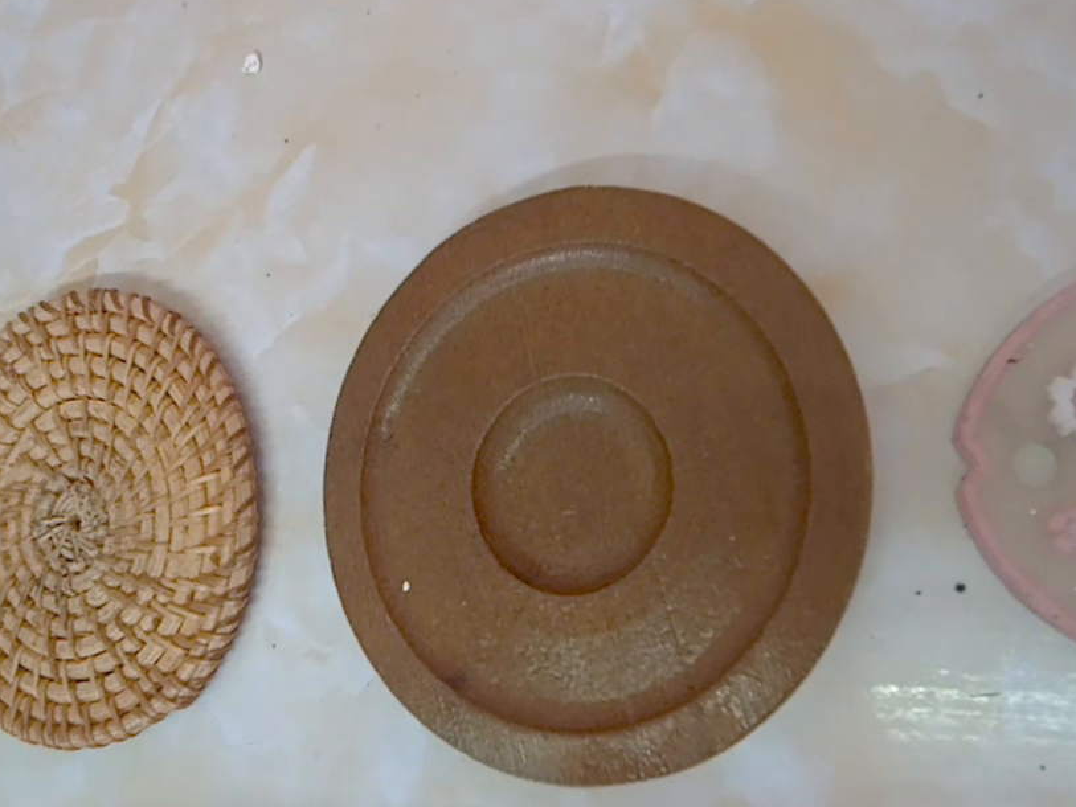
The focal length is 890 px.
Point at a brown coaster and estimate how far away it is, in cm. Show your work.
Location: (600, 425)
Edge pixels: (326, 486), (870, 486)
Size in pixels = 870 - 326 = 544 px
Actual size ≈ 10.6 cm
Distance from the camera = focal length · actual size / size in pixels = 890 · 10.6 / 544 = 17.3 cm
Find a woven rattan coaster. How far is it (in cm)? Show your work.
Location: (88, 502)
Edge pixels: (78, 293), (95, 745)
Size in pixels = √((95 - 78)² + (745 - 293)²) = 452 px
Actual size ≈ 10.6 cm
Distance from the camera = focal length · actual size / size in pixels = 890 · 10.6 / 452 = 20.9 cm
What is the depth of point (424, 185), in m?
0.20
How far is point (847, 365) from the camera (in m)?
0.16
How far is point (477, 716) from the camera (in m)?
0.18
